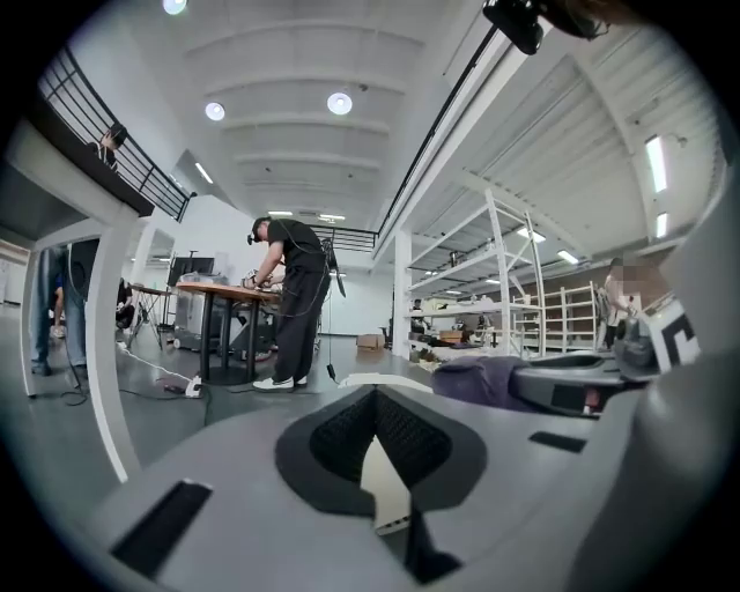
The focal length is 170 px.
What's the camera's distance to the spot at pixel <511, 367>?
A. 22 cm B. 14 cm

B.

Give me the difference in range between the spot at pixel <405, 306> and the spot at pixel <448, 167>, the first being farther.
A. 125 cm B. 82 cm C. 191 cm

A.

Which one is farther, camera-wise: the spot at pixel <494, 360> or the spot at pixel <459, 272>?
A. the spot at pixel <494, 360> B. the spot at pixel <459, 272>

B.

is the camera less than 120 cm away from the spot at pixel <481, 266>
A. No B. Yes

A.

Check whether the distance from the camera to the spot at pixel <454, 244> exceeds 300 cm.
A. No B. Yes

A.

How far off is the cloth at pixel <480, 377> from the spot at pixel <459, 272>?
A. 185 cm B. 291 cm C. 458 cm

A.

